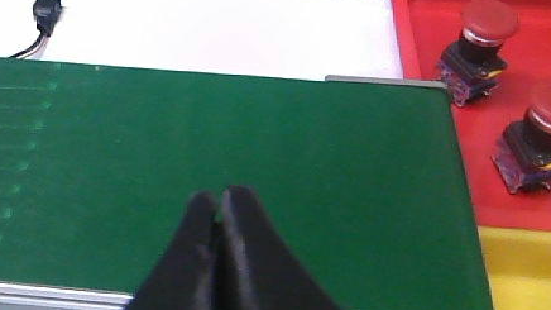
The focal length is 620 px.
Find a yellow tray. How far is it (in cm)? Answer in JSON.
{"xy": [545, 273], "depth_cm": 37.3}
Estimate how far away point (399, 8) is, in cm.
50.3
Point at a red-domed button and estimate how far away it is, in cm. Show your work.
Position in the image: (489, 19)
Edges: (463, 20), (517, 20)
Apparent span = 517 - 463 = 54 px
True span ≈ 3.5 cm
Distance = focal length · true span / apparent span = 620 · 3.5 / 54 = 40.2 cm
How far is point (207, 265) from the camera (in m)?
0.086
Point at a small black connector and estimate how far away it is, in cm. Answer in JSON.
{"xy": [48, 8], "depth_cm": 52.1}
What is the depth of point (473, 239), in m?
0.321
